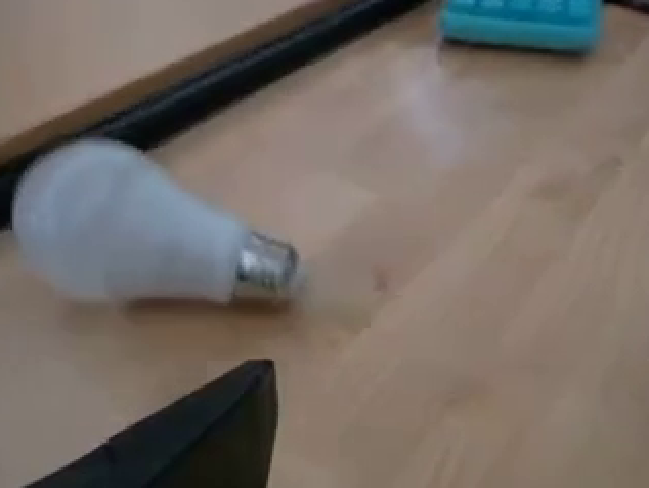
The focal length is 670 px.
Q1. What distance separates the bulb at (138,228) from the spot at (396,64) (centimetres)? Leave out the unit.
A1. 24.6

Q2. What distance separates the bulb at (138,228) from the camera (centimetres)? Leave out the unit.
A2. 24.3

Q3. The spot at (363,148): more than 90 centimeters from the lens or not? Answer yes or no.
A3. No

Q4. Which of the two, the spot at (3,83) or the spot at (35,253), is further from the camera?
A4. spot at (3,83)

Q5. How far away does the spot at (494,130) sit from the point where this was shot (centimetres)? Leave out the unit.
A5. 35.9

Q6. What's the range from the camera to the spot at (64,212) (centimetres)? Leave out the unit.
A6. 24.1

